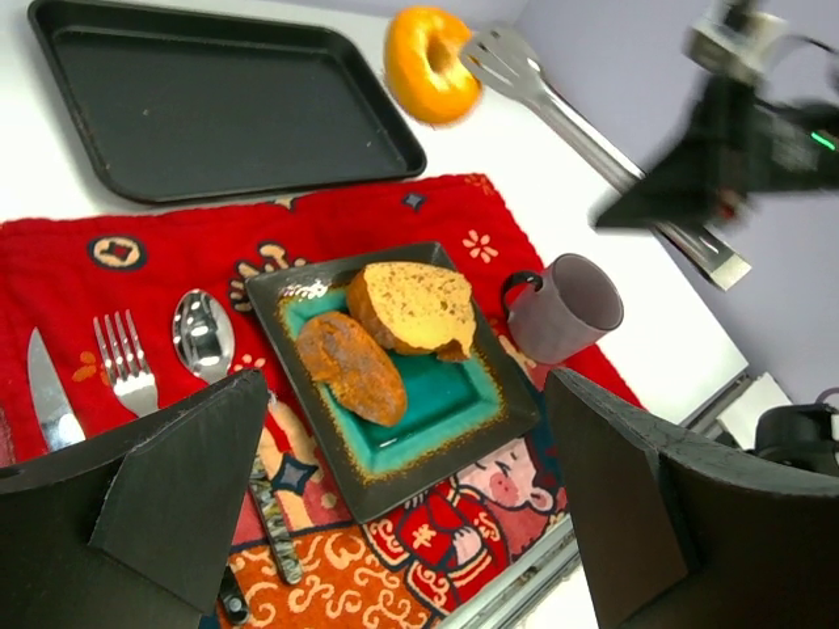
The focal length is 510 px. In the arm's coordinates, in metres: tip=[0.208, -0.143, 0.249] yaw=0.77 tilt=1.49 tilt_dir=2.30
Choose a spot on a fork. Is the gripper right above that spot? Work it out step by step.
Fork: pixel (123, 357)
Going straight down, the gripper lands at: (246, 530)
Offset right in the picture ≈ -0.099 m
Offset up in the picture ≈ 0.100 m
Picture right, in the arm's axes = (cos(yaw), sin(yaw)) = (cos(0.77), sin(0.77)) = (0.718, 0.696)
Picture up, in the arm's axes = (-sin(yaw), cos(yaw)) = (-0.696, 0.718)
Move = offset right × picture right + offset up × picture up = -0.099 × (0.718, 0.696) + 0.100 × (-0.696, 0.718) = (-0.141, 0.003) m
Target = tip + move = (0.208, -0.143) + (-0.141, 0.003) = (0.067, -0.140) m
Length of the move = √((-0.141)² + 0.003²) = 0.141 m
Lined up (within 0.02 m)? 0.141 ≥ 0.02, so no
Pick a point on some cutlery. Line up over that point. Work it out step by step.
Cutlery: pixel (496, 55)
Going straight down, the gripper lands at: (246, 530)
Offset right in the picture ≈ 0.087 m
Offset up in the picture ≈ 0.305 m
Picture right, in the arm's axes = (cos(yaw), sin(yaw)) = (cos(0.77), sin(0.77)) = (0.718, 0.696)
Picture up, in the arm's axes = (-sin(yaw), cos(yaw)) = (-0.696, 0.718)
Move = offset right × picture right + offset up × picture up = 0.087 × (0.718, 0.696) + 0.305 × (-0.696, 0.718) = (-0.150, 0.280) m
Target = tip + move = (0.208, -0.143) + (-0.150, 0.280) = (0.058, 0.137) m
Length of the move = √((-0.150)² + 0.280²) = 0.318 m
Already lined up (within 0.02 m)? 0.318 ≥ 0.02, so no
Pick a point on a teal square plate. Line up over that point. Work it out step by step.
Teal square plate: pixel (473, 405)
Going straight down, the gripper lands at: (246, 530)
Offset right in the picture ≈ 0.176 m
Offset up in the picture ≈ 0.121 m
Picture right, in the arm's axes = (cos(yaw), sin(yaw)) = (cos(0.77), sin(0.77)) = (0.718, 0.696)
Picture up, in the arm's axes = (-sin(yaw), cos(yaw)) = (-0.696, 0.718)
Move = offset right × picture right + offset up × picture up = 0.176 × (0.718, 0.696) + 0.121 × (-0.696, 0.718) = (0.042, 0.209) m
Target = tip + move = (0.208, -0.143) + (0.042, 0.209) = (0.250, 0.066) m
Length of the move = √(0.042² + 0.209²) = 0.213 m
Already lined up (within 0.02 m)? 0.213 ≥ 0.02, so no
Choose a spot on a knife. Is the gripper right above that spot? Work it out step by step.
Knife: pixel (62, 431)
Going straight down, the gripper lands at: (246, 530)
Offset right in the picture ≈ -0.117 m
Offset up in the picture ≈ 0.046 m
Picture right, in the arm's axes = (cos(yaw), sin(yaw)) = (cos(0.77), sin(0.77)) = (0.718, 0.696)
Picture up, in the arm's axes = (-sin(yaw), cos(yaw)) = (-0.696, 0.718)
Move = offset right × picture right + offset up × picture up = -0.117 × (0.718, 0.696) + 0.046 × (-0.696, 0.718) = (-0.116, -0.048) m
Target = tip + move = (0.208, -0.143) + (-0.116, -0.048) = (0.092, -0.191) m
Length of the move = √((-0.116)² + (-0.048)²) = 0.126 m
Lined up (within 0.02 m)? 0.126 ≥ 0.02, so no
